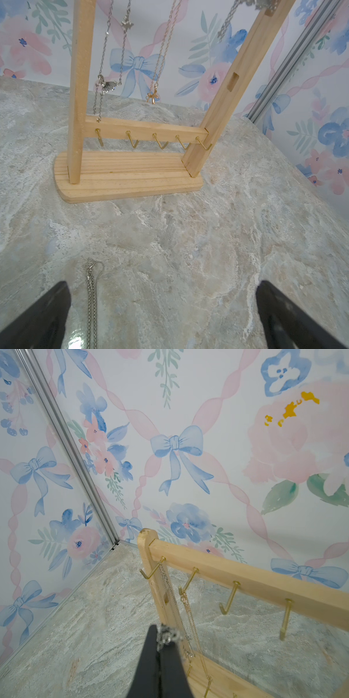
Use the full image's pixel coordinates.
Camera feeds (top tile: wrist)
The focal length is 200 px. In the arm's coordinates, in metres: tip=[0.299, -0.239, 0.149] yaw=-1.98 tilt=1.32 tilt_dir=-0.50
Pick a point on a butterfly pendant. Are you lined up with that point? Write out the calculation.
Butterfly pendant: pixel (108, 86)
Where the gripper would land, going straight down: (114, 345)
Error right in the picture ≈ -0.068 m
Error up in the picture ≈ 0.182 m
Picture right, in the arm's axes = (cos(yaw), sin(yaw)) = (cos(-1.98), sin(-1.98)) = (-0.398, -0.917)
Picture up, in the arm's axes = (-sin(yaw), cos(yaw)) = (0.917, -0.398)
Move = error right * picture right + error up * picture up = -0.068 * (-0.398, -0.917) + 0.182 * (0.917, -0.398) = (0.194, -0.010) m
Goal = tip + move = (0.299, -0.239) + (0.194, -0.010) = (0.493, -0.249) m
Length of the move = sqrt(0.194^2 + (-0.010)^2) = 0.194 m
Lined up (within 0.02 m)? 0.194 >= 0.02, so no
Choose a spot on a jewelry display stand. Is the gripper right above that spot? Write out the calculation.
Jewelry display stand: pixel (131, 175)
Where the gripper would land, going straight down: (114, 345)
Error right in the picture ≈ -0.014 m (as if seen from straight overhead; perspective puts the point's pixel right of the landing spot)
Error up in the picture ≈ 0.201 m
Picture right, in the arm's axes = (cos(yaw), sin(yaw)) = (cos(-1.98), sin(-1.98)) = (-0.398, -0.917)
Picture up, in the arm's axes = (-sin(yaw), cos(yaw)) = (0.917, -0.398)
Move = error right * picture right + error up * picture up = -0.014 * (-0.398, -0.917) + 0.201 * (0.917, -0.398) = (0.190, -0.067) m
Goal = tip + move = (0.299, -0.239) + (0.190, -0.067) = (0.489, -0.306) m
Length of the move = sqrt(0.190^2 + (-0.067)^2) = 0.201 m
Lined up (within 0.02 m)? 0.201 >= 0.02, so no
